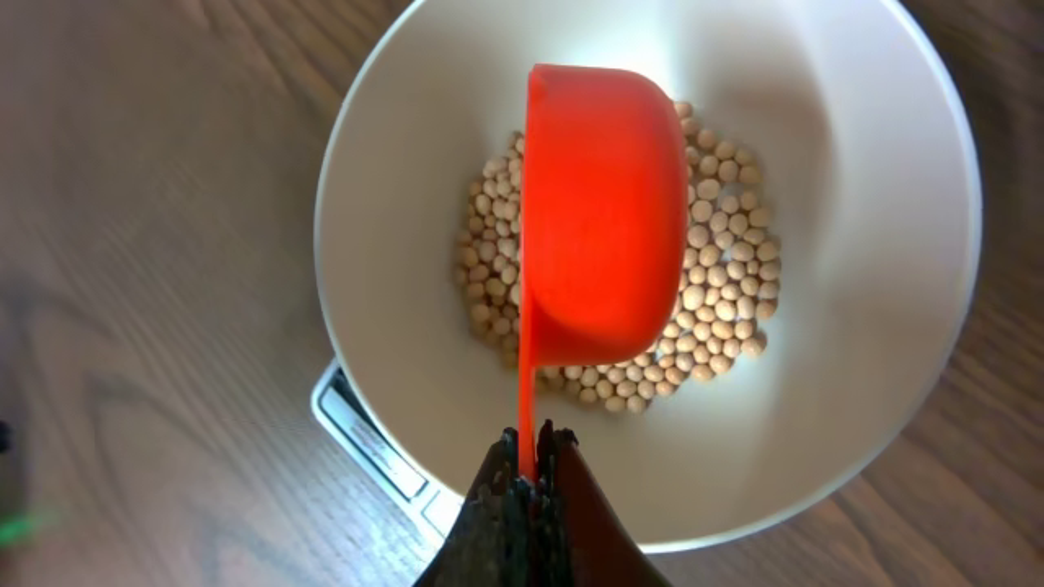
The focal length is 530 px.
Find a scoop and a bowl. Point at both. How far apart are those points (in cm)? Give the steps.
Scoop: at (604, 173), depth ~ 9.2 cm
Bowl: at (813, 75), depth ~ 14.4 cm
Gap across the image ~ 7.6 cm
Depth gap = 14.4 - 9.2 = 5.2 cm
Straight-line distance = sqrt(gap across the image**2 + depth gap**2) = sqrt(7.6**2 + 5.2**2) = 9.2 cm
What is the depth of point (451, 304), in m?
0.20
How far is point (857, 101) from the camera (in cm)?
13.5
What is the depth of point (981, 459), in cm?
19.6
